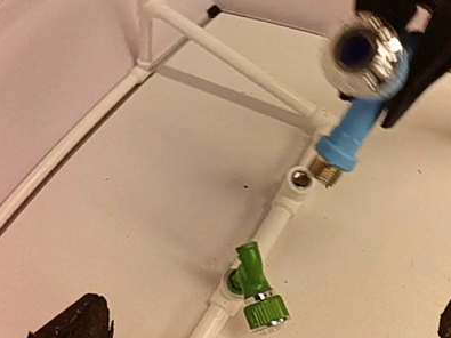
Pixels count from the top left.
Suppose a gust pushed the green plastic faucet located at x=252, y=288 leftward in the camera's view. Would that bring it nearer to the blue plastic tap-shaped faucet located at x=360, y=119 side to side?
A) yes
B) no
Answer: B
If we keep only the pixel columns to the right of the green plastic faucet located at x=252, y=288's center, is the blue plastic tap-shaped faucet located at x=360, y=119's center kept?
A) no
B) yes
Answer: B
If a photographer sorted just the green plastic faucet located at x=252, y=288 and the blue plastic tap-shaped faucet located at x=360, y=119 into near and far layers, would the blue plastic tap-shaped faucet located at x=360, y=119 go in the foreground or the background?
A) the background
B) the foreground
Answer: B
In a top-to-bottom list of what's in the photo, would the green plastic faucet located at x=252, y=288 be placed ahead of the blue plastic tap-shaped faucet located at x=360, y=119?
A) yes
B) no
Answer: B
